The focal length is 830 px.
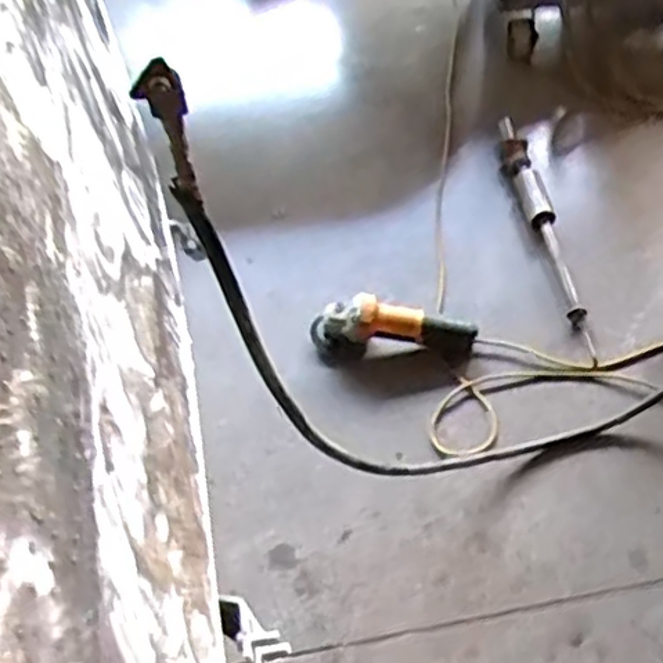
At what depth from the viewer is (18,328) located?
22.8 centimetres

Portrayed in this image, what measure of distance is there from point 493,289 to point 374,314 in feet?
0.915

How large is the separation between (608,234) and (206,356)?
0.829 metres

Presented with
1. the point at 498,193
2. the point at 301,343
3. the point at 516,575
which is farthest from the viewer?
the point at 498,193

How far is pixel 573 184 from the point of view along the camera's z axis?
1.713 meters

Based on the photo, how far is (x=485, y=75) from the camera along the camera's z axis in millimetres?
1844

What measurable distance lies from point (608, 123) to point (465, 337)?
709 millimetres

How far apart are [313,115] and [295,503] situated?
1.084 metres

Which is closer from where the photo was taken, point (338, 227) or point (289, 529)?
point (289, 529)

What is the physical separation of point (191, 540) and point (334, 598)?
2.948 feet

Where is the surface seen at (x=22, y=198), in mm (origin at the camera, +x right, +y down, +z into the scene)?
(-91, -39, 264)

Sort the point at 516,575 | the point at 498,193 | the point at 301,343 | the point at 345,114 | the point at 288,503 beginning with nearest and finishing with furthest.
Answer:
the point at 516,575 < the point at 288,503 < the point at 301,343 < the point at 498,193 < the point at 345,114

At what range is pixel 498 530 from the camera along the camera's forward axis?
4.014ft

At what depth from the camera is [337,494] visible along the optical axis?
4.350 ft

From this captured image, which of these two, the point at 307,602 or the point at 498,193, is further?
the point at 498,193

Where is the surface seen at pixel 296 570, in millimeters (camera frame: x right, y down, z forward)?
(-53, 368, 1254)

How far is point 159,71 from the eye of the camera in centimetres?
61.1

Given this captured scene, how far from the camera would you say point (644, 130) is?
1.795 meters

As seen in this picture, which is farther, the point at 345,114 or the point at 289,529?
the point at 345,114

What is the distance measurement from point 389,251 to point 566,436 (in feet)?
1.771

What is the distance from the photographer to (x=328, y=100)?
2054 millimetres

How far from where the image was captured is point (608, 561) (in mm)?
1194

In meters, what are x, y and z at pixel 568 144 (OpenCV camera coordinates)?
(0.510, -0.401, 1.771)
